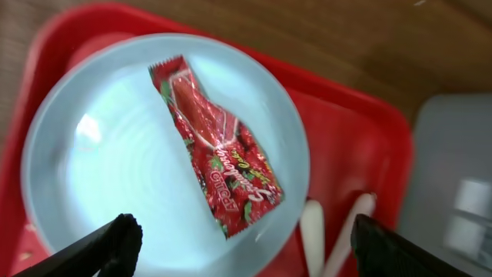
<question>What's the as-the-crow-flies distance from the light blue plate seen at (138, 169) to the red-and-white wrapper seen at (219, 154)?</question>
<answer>2.4 in.</answer>
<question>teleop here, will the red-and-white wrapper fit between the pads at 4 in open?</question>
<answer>Yes.</answer>
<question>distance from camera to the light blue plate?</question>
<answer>7.2 in.</answer>
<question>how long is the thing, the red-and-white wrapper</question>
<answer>5.3 in.</answer>
